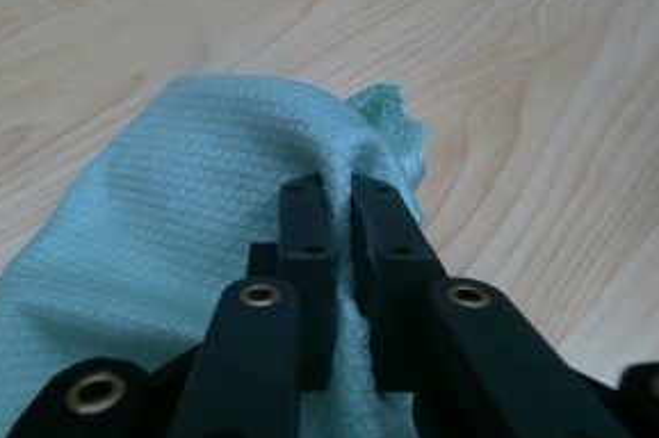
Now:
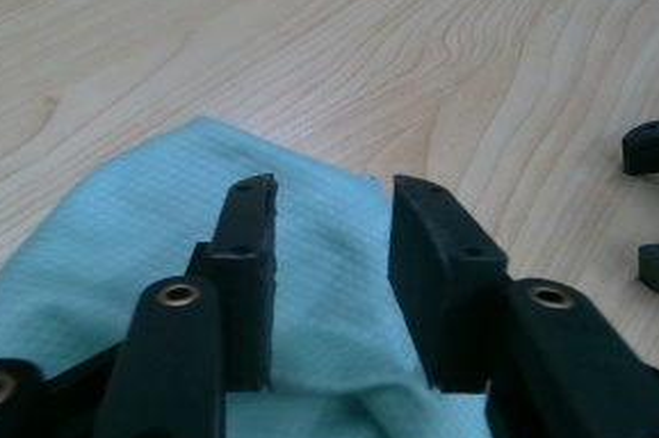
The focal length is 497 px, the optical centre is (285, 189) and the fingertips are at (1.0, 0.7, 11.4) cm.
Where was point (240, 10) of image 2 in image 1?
out of view
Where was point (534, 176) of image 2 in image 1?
[619, 134]
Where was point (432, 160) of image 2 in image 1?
[524, 115]
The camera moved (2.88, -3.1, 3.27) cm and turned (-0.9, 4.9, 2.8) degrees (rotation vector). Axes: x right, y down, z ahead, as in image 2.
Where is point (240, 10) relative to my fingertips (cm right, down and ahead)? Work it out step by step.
In image 1: out of view, so can't triangulate
Estimated depth ≈ 22.8 cm
Right of the camera = (x - centre x) × depth / focal length = (240 - 285) × 22.8 / 497 = -2.1 cm
Down from the camera = (y - centre y) × depth / focal length = (10 - 189) × 22.8 / 497 = -8.2 cm
From the fingertips = (right, down, depth) - fingertips = (-2.1, -8.2, 22.8) - (1.0, 0.7, 11.4) = (-3.1, -8.9, 11.4) cm
Would closing now pinch that exact spot? no
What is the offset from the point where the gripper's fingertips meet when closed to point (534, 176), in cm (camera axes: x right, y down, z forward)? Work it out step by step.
In image 1: (619, 134)
Lens distortion: small
Without the rotation = (619, 134) rotated by (0.9, -4.9, -2.8) degrees = (558, 115)
Shift in y = 115 - 176 = -61 px
Pixels from centre = 115 - 189 = -74 px
Depth = (focal length × move down - pixels from centre × move ahead) / shift = (497 × (-3.1) - (-74) × 3.27) / (-61) = (-1540.7 - (-241.98)) / (-61) = -1298.72 / (-61) = 21.3 cm
Right of the camera = (x - centre x) × depth / focal length = (534 - 285) × 21.3 / 497 = 10.7 cm
Down from the camera = (y - centre y) × depth / focal length = (176 - 189) × 21.3 / 497 = -0.6 cm
From the fingertips = (right, down, depth) - fingertips = (10.7, -0.6, 21.3) - (1.0, 0.7, 11.4) = (9.7, -1.3, 9.9) cm
Would closing now pinch that exact spot? no
